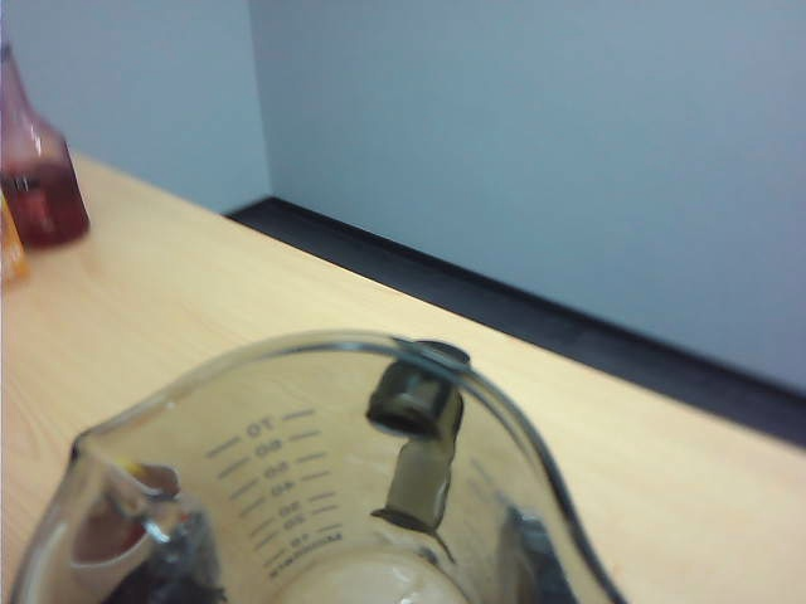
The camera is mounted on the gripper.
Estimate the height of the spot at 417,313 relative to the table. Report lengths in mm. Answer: approx. 0 mm
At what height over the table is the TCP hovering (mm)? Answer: approx. 285 mm
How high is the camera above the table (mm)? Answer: approx. 370 mm
